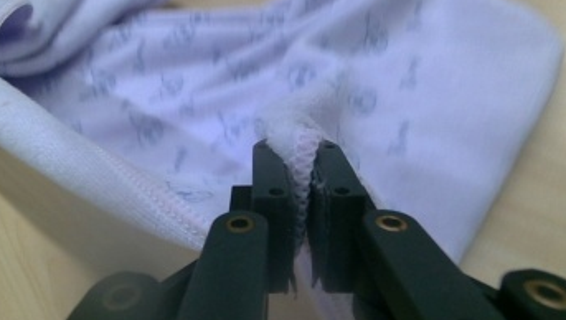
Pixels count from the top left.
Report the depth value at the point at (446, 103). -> About 19.8cm from the camera.
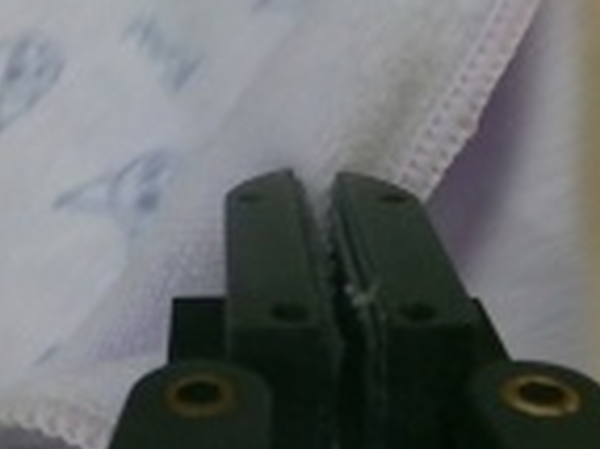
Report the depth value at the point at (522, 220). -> About 17.6cm from the camera.
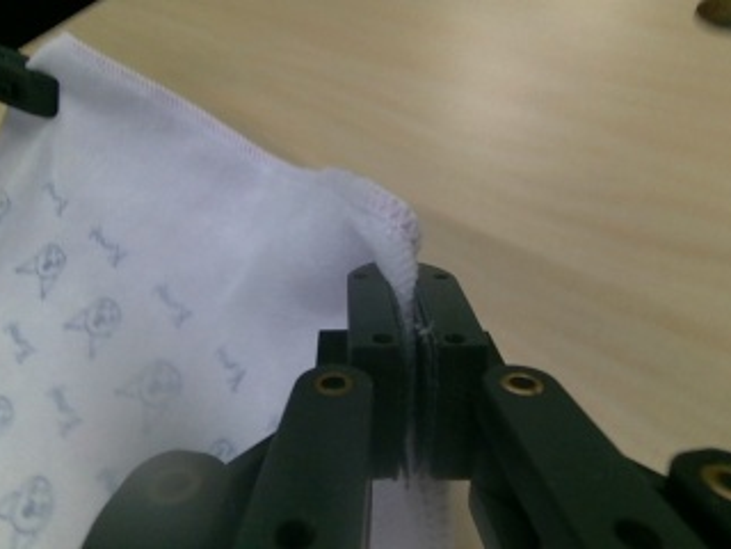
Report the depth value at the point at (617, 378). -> About 16.4cm from the camera.
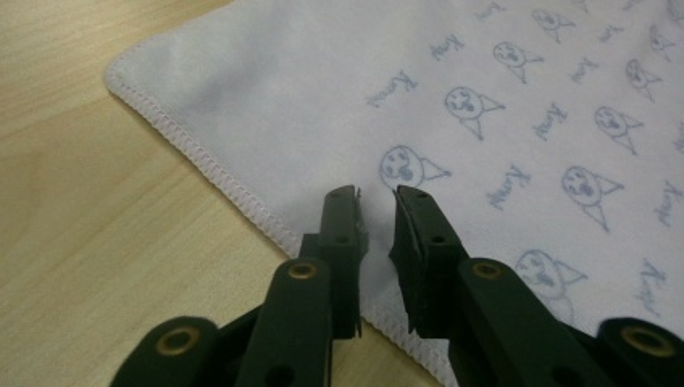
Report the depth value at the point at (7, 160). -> About 10.7cm from the camera.
